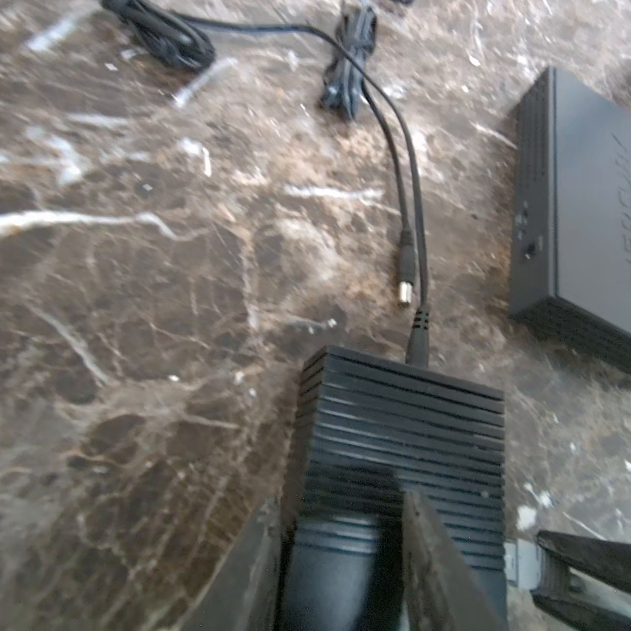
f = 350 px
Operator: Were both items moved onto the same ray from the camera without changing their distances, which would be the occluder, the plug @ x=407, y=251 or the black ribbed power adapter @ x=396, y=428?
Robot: the black ribbed power adapter
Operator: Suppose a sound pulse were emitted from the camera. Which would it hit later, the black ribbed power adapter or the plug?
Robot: the plug
